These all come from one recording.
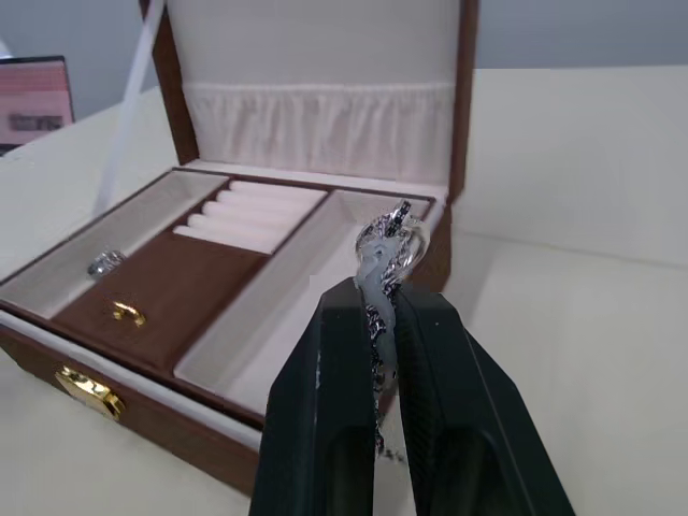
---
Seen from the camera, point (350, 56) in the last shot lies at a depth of 0.262 m.
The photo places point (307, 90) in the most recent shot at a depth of 0.284 m.
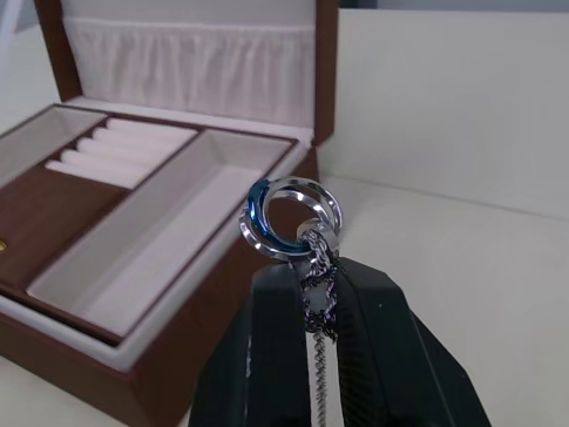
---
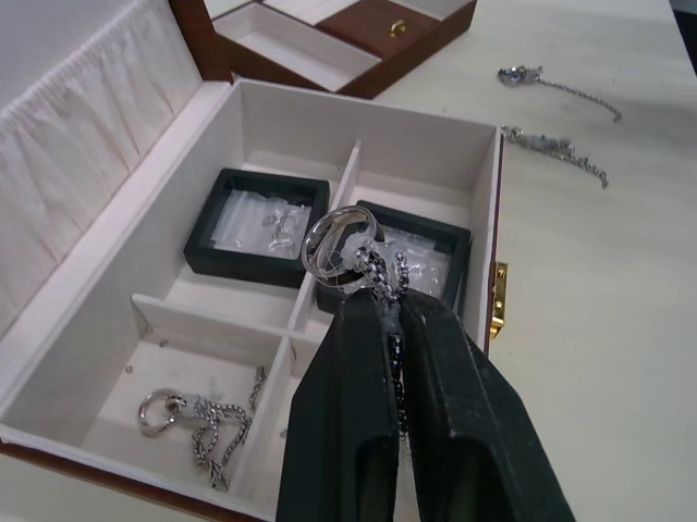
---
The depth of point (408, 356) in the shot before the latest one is 0.065 m.
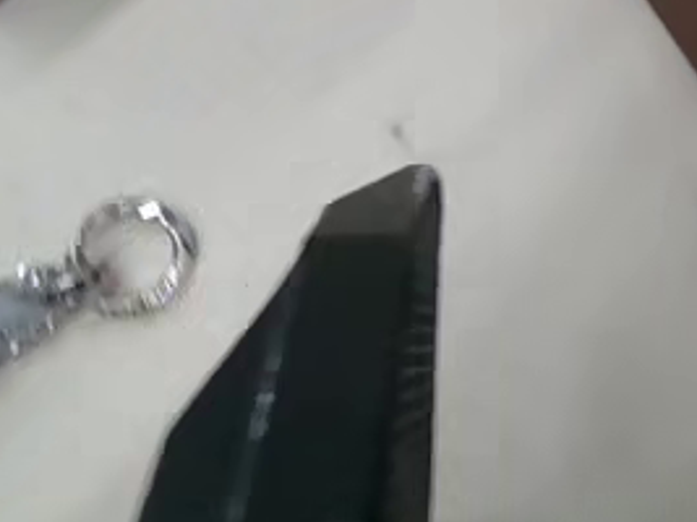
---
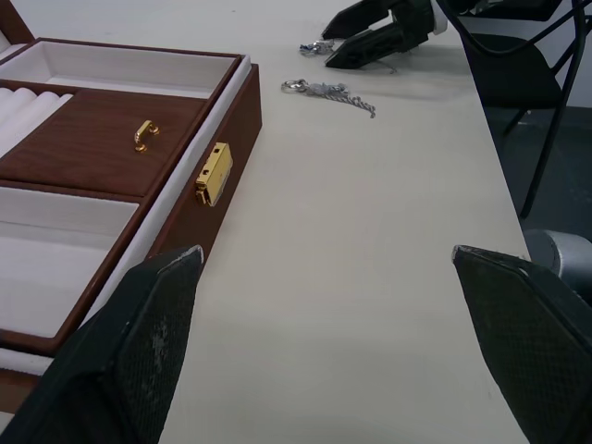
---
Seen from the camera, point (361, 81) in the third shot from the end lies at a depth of 0.336 m.
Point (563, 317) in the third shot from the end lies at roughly 0.239 m from the camera.
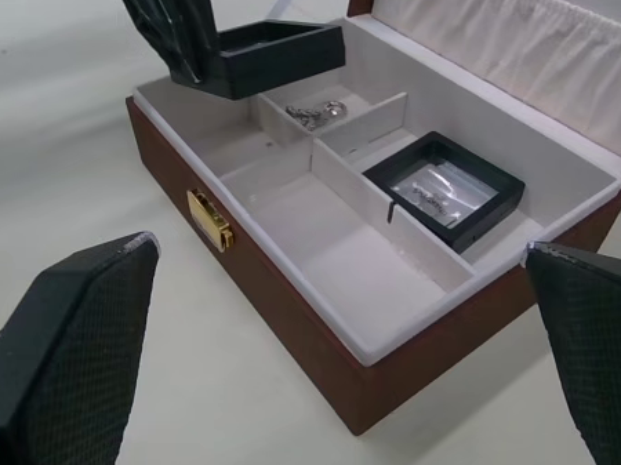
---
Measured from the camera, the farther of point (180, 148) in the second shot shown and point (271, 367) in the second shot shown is point (180, 148) in the second shot shown.
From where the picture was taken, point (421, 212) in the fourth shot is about 0.087 m away.
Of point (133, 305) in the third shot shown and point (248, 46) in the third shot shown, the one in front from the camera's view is point (133, 305) in the third shot shown.
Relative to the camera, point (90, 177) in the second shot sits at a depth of 0.265 m.
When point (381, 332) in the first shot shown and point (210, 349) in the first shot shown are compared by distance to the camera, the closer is point (381, 332) in the first shot shown.
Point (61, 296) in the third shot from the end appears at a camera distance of 0.180 m.
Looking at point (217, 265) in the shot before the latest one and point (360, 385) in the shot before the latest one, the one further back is point (217, 265) in the shot before the latest one.
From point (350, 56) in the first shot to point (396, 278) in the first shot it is 0.214 m.
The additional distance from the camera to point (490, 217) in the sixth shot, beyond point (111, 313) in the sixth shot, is 0.217 m.
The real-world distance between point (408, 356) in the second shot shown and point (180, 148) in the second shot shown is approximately 0.239 m.
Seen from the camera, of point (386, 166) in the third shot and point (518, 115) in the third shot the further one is point (518, 115) in the third shot.
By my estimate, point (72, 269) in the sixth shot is 0.075 m from the camera.
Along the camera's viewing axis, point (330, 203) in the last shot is 0.316 m out.
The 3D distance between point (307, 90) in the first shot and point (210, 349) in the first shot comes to 0.188 m.
